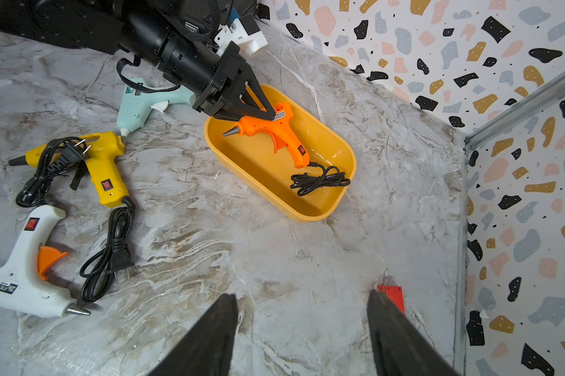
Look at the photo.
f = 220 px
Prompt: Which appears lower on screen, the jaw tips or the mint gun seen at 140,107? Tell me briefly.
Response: The jaw tips are lower in the shot.

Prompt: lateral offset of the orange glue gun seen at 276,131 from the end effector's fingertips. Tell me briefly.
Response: Looks like 1.8 in to the left.

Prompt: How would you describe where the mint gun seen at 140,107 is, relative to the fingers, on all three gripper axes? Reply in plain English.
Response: 11.0 in to the left, 0.8 in up and 12.6 in forward in the hand's frame.

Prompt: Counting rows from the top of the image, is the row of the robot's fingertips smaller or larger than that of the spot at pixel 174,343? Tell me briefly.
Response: The row number is smaller for the robot's fingertips.

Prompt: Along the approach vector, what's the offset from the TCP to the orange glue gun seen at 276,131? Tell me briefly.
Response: 11.3 in along the approach axis.

